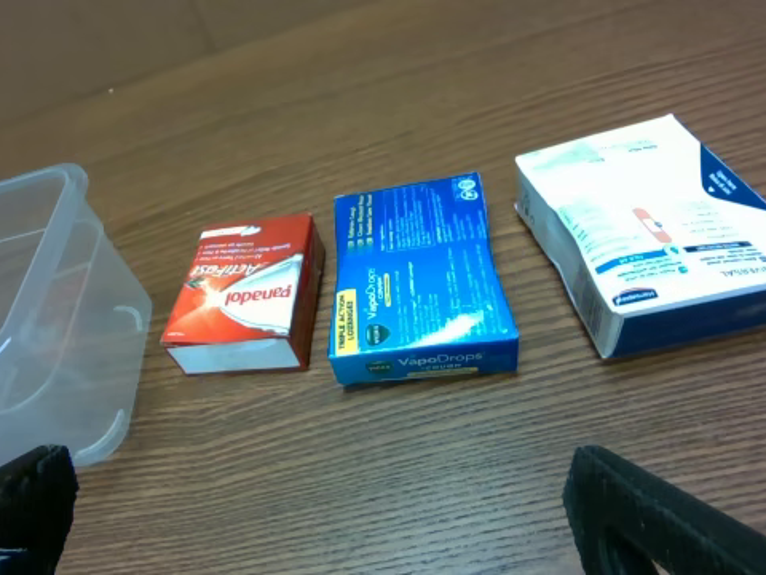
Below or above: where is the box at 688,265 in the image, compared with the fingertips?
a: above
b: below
a
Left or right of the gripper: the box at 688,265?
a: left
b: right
b
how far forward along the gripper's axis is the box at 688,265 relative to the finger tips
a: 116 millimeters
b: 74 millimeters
a
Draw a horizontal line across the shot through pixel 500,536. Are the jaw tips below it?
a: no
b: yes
a
